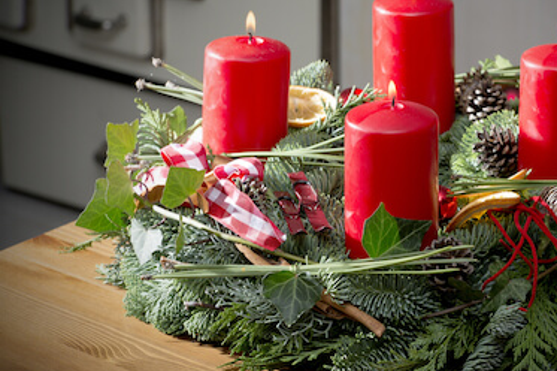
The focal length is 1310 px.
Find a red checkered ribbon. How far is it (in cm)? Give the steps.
Location: (242, 216)
Edges: (209, 189), (278, 246)
Apparent size = sqrt((278 - 209)**2 + (246 - 189)**2) = 89 px
Actual size ~ 6.3 cm
Depth = focal length * actual size / apparent size = 1310 * 6.3 / 89 = 92.7 cm
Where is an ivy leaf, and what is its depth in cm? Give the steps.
Location: (391, 234)
Edges: (363, 235), (429, 228)
Apparent size = sqrt((429 - 363)**2 + (235 - 228)**2) = 66 px
Actual size ~ 4.6 cm
Depth = focal length * actual size / apparent size = 1310 * 4.6 / 66 = 91.3 cm
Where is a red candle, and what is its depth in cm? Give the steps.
Location: (390, 166)
Edges: (365, 256), (391, 92)
Apparent size = sqrt((391 - 365)**2 + (256 - 92)**2) = 166 px
Actual size ~ 11.7 cm
Depth = focal length * actual size / apparent size = 1310 * 11.7 / 166 = 92.3 cm
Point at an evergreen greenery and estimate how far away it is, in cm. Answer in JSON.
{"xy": [400, 296], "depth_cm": 91.0}
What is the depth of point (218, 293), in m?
0.940
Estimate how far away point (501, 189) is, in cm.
98.2
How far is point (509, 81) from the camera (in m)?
1.200
